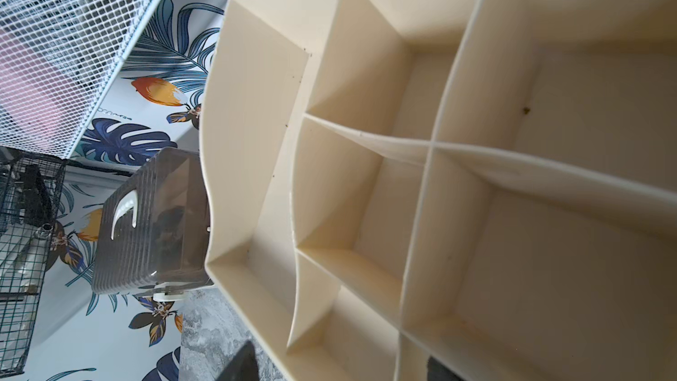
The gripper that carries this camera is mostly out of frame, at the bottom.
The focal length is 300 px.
Q: Is the toolbox @ 150,224 leftward or rightward of the gripper?
A: Left
Q: Give the along-axis distance from the fingertip plane to the toolbox @ 150,224. [cm]
A: 28.3 centimeters
